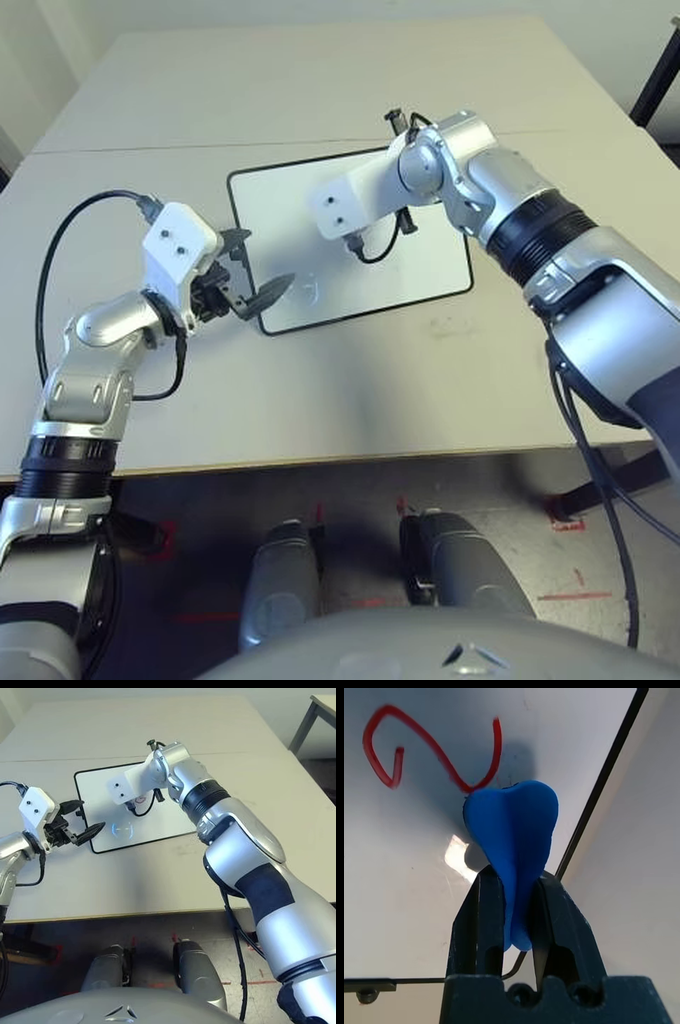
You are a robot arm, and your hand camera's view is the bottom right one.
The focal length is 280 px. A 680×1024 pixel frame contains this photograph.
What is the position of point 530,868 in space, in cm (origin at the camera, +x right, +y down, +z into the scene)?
(0.7, 0.5, 10.7)

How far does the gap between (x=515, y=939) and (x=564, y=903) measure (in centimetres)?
3.1

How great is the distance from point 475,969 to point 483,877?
38 mm

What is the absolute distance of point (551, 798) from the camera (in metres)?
0.103

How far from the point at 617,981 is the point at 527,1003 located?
0.022 m

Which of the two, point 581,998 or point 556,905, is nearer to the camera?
point 581,998

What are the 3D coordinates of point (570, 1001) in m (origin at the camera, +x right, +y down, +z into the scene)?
(0.013, 0.032, 0.061)

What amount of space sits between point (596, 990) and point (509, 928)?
5.2 centimetres

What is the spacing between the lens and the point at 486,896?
0.307 feet

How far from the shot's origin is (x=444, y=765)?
0.116 m

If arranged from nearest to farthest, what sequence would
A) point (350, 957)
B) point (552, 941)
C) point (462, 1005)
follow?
point (462, 1005)
point (552, 941)
point (350, 957)

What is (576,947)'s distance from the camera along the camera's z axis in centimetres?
8.0

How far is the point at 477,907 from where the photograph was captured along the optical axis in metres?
0.090

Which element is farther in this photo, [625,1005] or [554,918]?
[554,918]

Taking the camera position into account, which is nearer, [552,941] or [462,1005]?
[462,1005]

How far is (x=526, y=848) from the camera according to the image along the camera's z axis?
0.106 m

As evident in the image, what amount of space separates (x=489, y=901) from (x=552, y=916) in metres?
0.021

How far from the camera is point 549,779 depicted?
0.444 feet

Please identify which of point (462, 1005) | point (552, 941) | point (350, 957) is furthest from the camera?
point (350, 957)

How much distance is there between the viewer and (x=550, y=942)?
0.081m

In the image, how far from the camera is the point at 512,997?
6.3cm

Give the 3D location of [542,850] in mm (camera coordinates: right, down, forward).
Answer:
(11, -2, 105)
